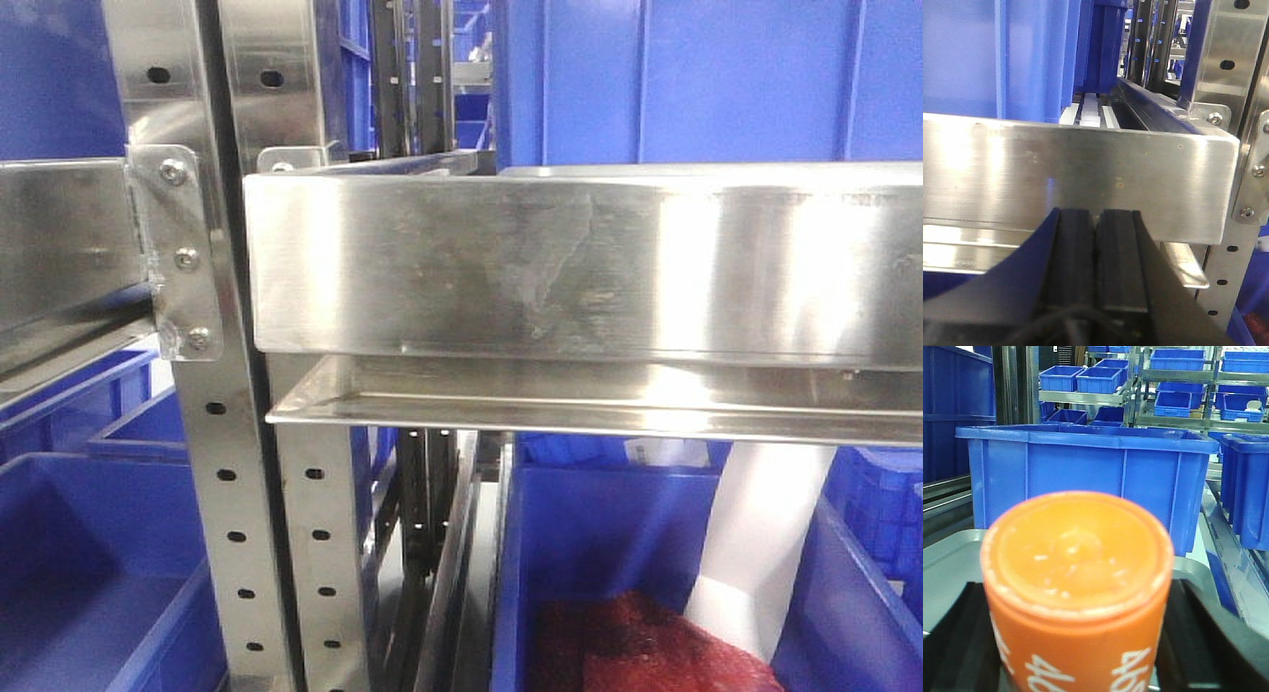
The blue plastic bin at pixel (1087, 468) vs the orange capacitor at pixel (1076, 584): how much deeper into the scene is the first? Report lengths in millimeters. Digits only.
415
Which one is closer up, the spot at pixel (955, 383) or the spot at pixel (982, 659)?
spot at pixel (982, 659)
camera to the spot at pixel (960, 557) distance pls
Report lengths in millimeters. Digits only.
470
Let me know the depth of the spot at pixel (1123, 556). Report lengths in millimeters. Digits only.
83
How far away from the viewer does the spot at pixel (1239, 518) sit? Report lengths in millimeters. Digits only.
620
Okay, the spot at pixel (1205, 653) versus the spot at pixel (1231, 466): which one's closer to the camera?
spot at pixel (1205, 653)
